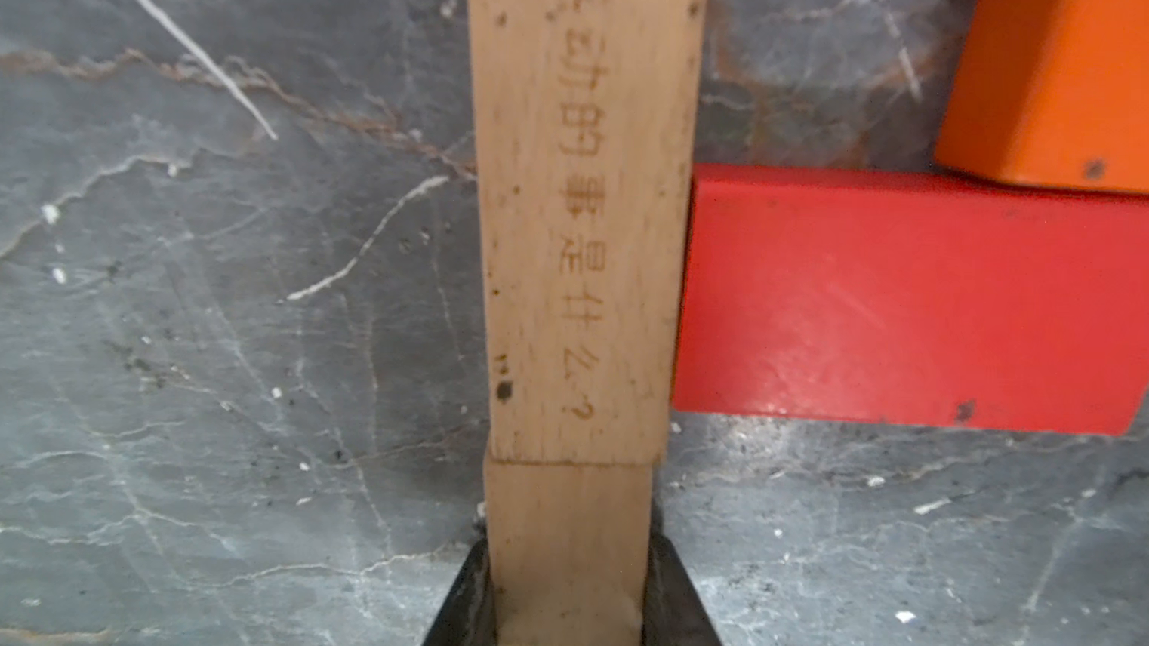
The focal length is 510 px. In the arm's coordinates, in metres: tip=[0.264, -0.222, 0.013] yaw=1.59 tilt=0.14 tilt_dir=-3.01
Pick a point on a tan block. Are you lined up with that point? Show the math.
Tan block: pixel (568, 539)
Going straight down, the gripper lands at: (572, 577)
Error right in the image ~ -0.001 m
Error up in the image ~ 0.022 m
Image right, in the arm's axes = (cos(yaw), sin(yaw)) = (cos(1.59), sin(1.59)) = (-0.019, 1.000)
Image up, in the arm's axes = (-sin(yaw), cos(yaw)) = (-1.000, -0.019)
Move = error right * image right + error up * image up = -0.001 * (-0.019, 1.000) + 0.022 * (-1.000, -0.019) = (-0.022, -0.001) m
Goal = tip + move = (0.264, -0.222) + (-0.022, -0.001) = (0.242, -0.223) m
Length of the move = sqrt((-0.022)**2 + (-0.001)**2) = 0.022 m
Lined up (within 0.02 m)? 0.022 >= 0.02, so no
